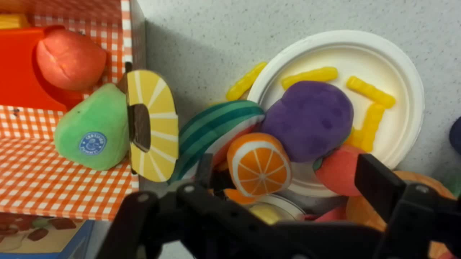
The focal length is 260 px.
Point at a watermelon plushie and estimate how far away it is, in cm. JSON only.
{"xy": [228, 121], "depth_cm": 22.5}
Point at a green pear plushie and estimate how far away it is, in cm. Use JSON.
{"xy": [92, 142], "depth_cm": 22.9}
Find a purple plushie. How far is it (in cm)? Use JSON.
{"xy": [309, 117], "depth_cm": 22.2}
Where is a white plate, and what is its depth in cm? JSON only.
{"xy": [365, 57], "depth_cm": 25.1}
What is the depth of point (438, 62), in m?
0.259
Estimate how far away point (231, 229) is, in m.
0.084
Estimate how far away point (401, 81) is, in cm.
25.5
